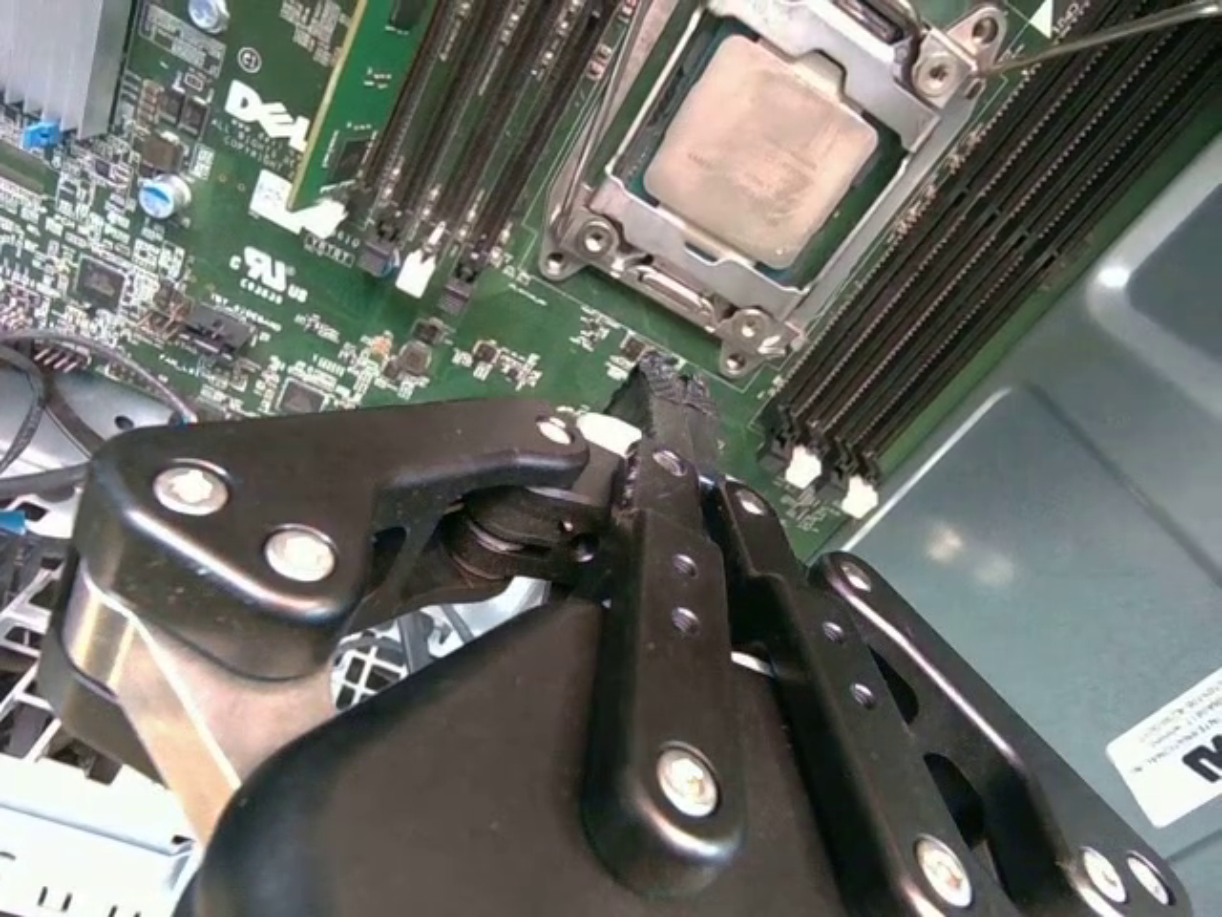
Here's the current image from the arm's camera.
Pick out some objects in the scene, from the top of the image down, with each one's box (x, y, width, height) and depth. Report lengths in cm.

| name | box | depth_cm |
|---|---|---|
| black memory slot | [432, 0, 124, 233] | 16.5 |
| black memory slot | [470, 0, 145, 266] | 17.0 |
| black memory slot | [393, 0, 123, 225] | 16.5 |
| black memory slot | [363, 0, 103, 195] | 17.5 |
| green motherboard | [0, 0, 1027, 556] | 19.2 |
| black memory slot | [777, 2, 361, 413] | 17.2 |
| black memory slot | [819, 42, 330, 394] | 19.8 |
| black memory slot | [829, 44, 361, 405] | 19.7 |
| silver capacitor | [137, 174, 54, 46] | 17.8 |

